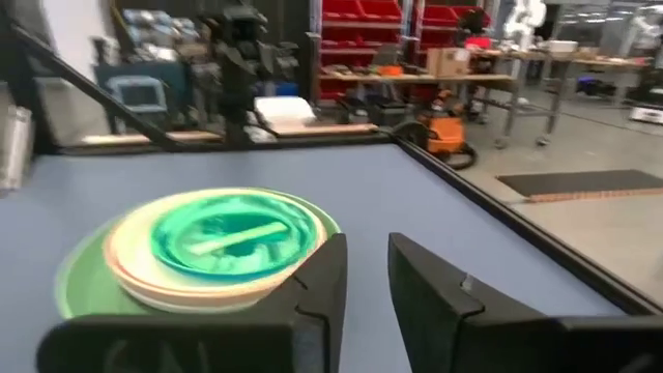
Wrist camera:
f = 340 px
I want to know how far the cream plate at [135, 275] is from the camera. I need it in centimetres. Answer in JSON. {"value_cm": 23.5}
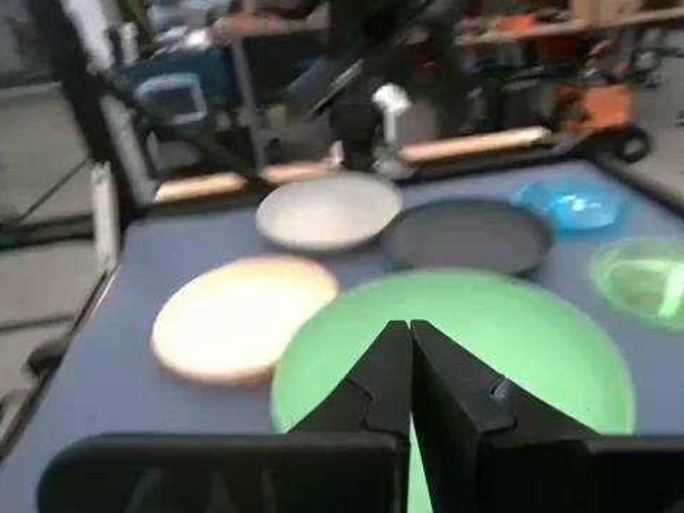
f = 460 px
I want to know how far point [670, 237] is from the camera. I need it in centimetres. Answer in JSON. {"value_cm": 52.2}
